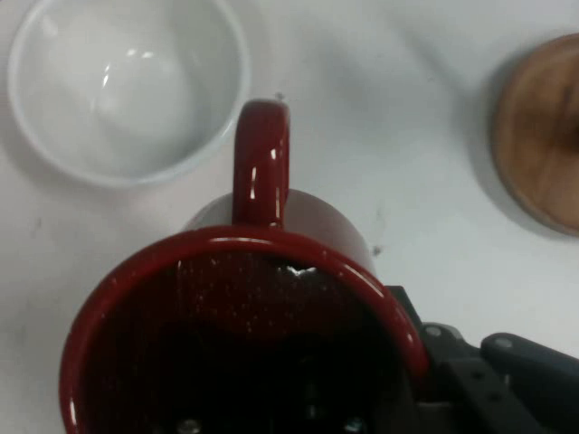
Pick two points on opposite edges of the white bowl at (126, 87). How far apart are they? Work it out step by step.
Real size ≈ 14.3 cm
Opposite edges: (7, 94), (246, 94)
Apparent size = 246 - 7 = 239 px
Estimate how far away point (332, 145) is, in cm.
38.4
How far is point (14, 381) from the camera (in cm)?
35.5
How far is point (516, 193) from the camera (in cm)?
37.9
